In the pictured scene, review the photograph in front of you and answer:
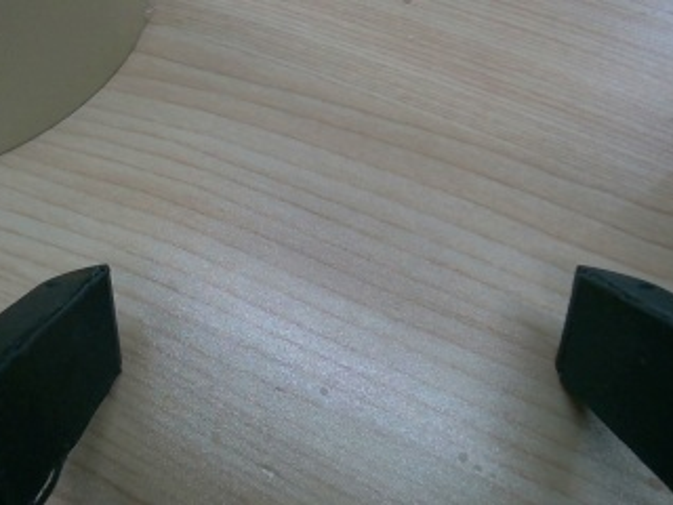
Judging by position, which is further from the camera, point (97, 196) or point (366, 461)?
point (97, 196)

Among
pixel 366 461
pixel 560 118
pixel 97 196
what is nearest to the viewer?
pixel 366 461

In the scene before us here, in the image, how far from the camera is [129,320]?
98mm

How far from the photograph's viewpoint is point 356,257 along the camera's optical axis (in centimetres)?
10.9

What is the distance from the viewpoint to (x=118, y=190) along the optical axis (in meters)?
0.11

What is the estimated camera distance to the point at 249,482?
8.6 cm

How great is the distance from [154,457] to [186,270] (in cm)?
4.0

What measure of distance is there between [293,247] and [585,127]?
0.290ft

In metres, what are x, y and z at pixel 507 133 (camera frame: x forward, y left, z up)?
(0.129, -0.046, 0.033)

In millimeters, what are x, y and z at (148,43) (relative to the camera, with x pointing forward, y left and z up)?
(137, 59, 65)

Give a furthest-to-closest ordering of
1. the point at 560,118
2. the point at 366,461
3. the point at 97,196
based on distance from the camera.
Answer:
the point at 560,118
the point at 97,196
the point at 366,461

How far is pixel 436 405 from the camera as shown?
9.6cm

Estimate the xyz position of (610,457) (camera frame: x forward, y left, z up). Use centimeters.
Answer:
(9.4, -5.3, -4.0)

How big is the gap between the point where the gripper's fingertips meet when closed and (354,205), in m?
0.02

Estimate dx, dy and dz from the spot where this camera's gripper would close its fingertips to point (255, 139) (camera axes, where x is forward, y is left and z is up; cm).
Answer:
(1.0, 2.1, 3.7)

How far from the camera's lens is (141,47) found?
5.36 inches

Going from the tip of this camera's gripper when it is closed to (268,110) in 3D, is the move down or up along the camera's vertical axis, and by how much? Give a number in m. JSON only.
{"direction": "up", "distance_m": 0.047}

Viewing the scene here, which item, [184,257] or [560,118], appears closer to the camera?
[184,257]

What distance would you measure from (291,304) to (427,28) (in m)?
0.10

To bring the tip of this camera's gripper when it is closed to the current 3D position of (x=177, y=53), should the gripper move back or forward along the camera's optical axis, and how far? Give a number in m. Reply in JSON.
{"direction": "forward", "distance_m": 0.023}

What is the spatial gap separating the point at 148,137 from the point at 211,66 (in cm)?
3.1

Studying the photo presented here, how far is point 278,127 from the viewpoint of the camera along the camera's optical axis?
0.12 meters

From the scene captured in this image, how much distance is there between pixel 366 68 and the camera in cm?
13.8

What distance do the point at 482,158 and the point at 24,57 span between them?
0.386 feet

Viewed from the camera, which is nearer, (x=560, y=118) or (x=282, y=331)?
(x=282, y=331)

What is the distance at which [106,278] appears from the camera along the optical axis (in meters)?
0.08

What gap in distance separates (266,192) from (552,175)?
7.4cm
